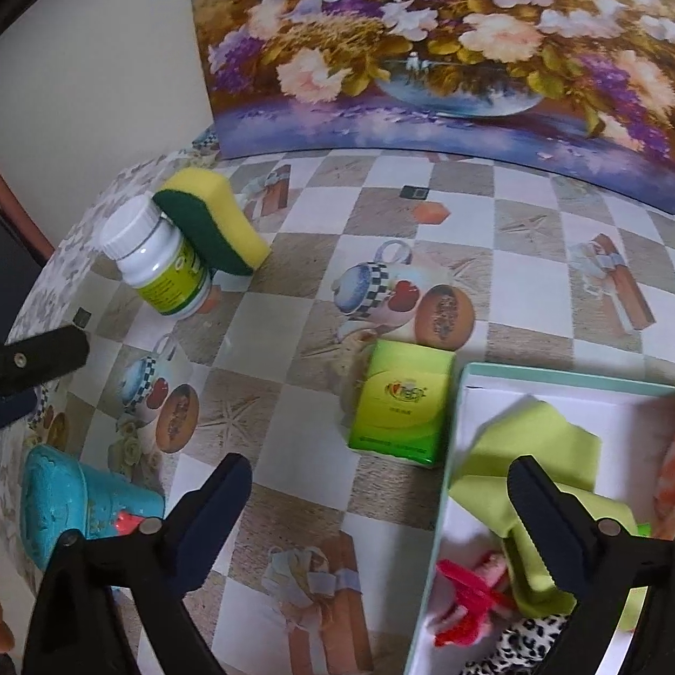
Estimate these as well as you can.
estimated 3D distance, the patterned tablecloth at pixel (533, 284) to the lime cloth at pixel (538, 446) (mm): 118
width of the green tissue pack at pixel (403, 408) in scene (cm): 4
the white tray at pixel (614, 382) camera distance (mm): 156
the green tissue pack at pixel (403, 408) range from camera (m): 0.17
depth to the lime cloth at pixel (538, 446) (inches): 6
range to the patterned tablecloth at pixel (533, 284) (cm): 22
